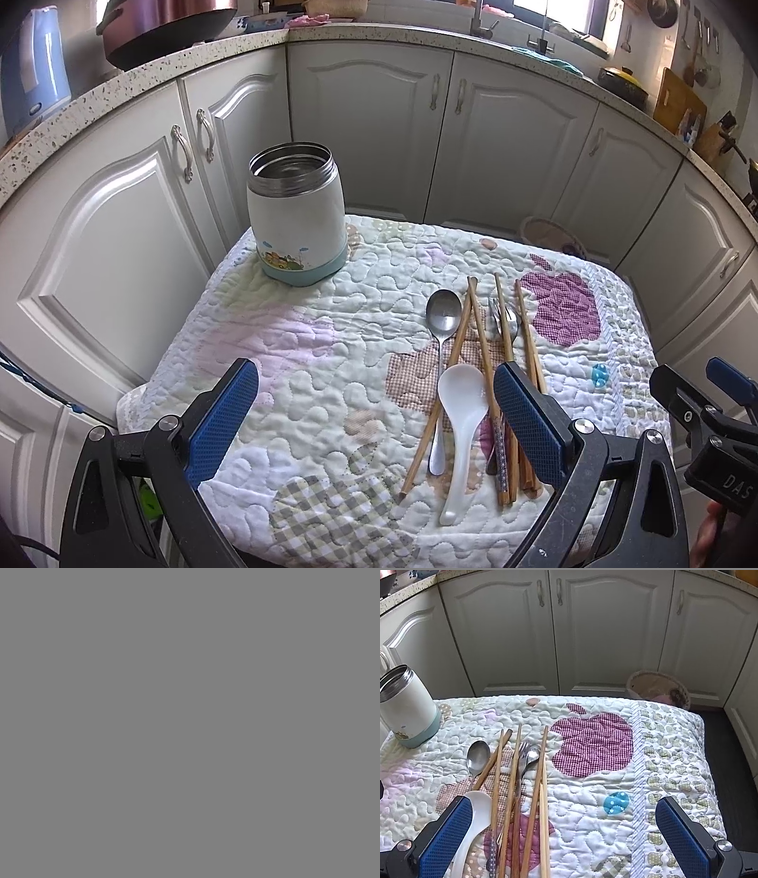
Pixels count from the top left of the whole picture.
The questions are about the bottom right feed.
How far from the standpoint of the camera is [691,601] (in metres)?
0.654

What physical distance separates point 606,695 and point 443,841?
1006mm

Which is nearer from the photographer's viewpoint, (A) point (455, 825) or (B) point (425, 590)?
(A) point (455, 825)

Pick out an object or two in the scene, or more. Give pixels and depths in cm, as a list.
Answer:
- quilted bench (665, 740): 32.1 cm

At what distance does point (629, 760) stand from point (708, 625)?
31.58 inches

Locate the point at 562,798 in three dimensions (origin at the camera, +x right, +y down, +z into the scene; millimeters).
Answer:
(-7, 94, 264)

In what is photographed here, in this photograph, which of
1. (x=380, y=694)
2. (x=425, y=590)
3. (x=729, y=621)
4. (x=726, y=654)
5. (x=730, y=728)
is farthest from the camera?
(x=730, y=728)

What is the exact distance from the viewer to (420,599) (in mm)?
563

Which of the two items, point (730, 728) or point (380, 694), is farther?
point (730, 728)

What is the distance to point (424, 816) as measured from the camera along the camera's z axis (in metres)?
0.240

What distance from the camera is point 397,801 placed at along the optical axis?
0.252 m

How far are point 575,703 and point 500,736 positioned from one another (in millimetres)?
135

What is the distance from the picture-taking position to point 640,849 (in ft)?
0.702

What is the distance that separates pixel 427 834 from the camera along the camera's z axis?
69 mm

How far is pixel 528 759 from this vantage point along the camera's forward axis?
12.07 inches

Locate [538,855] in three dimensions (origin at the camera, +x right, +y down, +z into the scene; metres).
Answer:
(-0.035, 0.150, 0.216)

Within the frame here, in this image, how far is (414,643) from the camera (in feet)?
1.947

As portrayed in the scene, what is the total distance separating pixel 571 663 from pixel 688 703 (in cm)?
51.9
